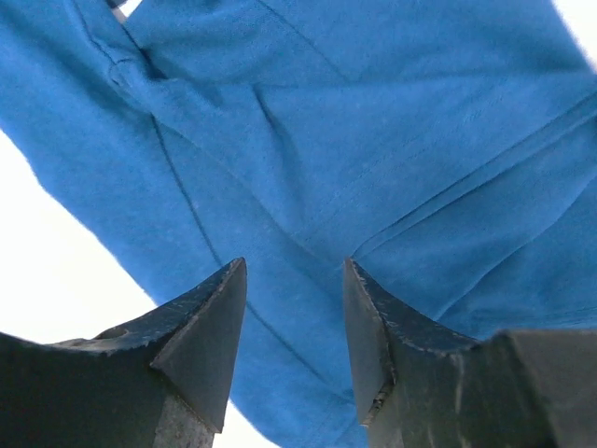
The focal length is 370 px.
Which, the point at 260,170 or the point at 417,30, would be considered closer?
the point at 417,30

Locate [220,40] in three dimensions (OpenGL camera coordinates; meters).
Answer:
(-0.036, 0.076, -0.154)

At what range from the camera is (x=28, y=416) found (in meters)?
0.04

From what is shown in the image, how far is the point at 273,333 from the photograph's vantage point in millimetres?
193

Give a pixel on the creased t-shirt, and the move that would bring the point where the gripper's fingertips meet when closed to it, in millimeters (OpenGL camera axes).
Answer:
[308, 112], offset (7, 66, -10)

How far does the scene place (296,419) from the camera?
202mm

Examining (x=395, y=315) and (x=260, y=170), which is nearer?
(x=395, y=315)

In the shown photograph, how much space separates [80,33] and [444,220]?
0.599 ft

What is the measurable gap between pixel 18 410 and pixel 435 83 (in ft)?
0.51

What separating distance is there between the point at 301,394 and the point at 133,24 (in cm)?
19.9

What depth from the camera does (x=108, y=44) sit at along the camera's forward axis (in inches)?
6.34

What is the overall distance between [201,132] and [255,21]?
5.3cm

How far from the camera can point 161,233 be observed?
0.19 meters

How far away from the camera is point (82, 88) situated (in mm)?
171

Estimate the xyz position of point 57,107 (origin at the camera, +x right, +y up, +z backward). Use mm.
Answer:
(-121, 56, -177)

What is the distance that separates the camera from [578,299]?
0.16 m

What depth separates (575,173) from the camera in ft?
0.48

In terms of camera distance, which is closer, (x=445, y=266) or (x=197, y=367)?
(x=197, y=367)
